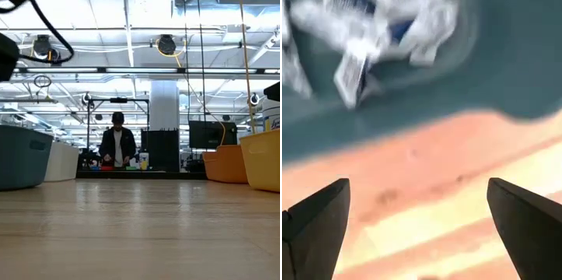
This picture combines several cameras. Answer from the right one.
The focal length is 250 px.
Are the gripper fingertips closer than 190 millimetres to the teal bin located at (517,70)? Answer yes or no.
yes
